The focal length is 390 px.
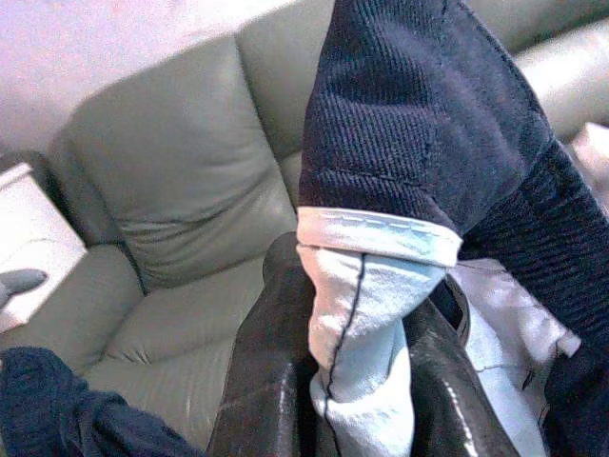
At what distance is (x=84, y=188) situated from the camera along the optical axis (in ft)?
3.216

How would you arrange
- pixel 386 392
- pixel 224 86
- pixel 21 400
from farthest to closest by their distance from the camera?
pixel 224 86 → pixel 21 400 → pixel 386 392

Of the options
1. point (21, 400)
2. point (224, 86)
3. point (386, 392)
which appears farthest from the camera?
point (224, 86)

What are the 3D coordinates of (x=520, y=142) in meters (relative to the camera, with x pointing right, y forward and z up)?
(0.046, 0.083, 0.019)

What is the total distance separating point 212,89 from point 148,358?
0.624 meters

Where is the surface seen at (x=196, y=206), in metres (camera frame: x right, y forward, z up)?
(-0.276, 0.942, 0.055)

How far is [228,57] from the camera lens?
0.930 m

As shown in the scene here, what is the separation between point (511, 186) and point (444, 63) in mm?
35

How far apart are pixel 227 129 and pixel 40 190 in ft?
1.589

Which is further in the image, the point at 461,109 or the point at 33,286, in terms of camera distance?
the point at 33,286

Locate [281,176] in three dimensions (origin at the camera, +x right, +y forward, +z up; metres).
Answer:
(-0.073, 1.003, 0.135)

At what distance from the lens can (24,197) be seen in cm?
88.5

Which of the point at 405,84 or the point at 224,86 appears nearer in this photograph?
the point at 405,84

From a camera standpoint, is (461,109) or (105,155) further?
(105,155)

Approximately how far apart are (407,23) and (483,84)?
0.022 m

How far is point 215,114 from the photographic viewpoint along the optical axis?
91.8 centimetres

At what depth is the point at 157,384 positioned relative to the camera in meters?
0.711

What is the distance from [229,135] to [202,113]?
0.080 metres

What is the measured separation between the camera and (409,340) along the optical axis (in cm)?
6.4

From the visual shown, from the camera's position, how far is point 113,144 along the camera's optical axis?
0.919m

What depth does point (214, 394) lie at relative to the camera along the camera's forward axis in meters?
0.647

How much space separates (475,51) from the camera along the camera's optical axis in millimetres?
71
